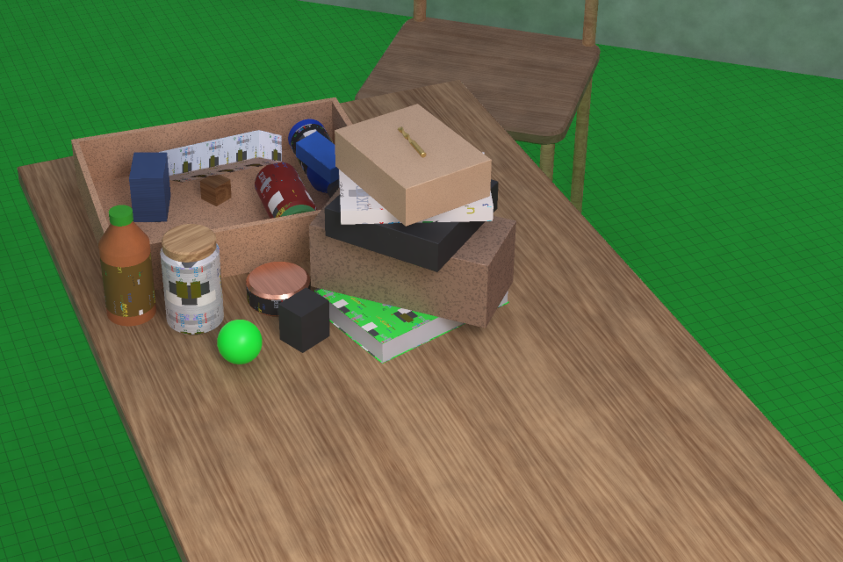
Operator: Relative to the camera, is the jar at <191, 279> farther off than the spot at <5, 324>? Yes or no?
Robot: No.
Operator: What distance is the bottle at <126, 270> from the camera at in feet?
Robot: 7.0
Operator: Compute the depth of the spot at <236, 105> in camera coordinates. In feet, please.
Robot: 14.1
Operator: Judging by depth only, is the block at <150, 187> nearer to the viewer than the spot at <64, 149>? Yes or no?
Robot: Yes.
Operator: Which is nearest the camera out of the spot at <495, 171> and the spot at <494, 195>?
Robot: spot at <494, 195>
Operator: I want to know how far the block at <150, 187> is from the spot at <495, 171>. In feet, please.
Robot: 1.7
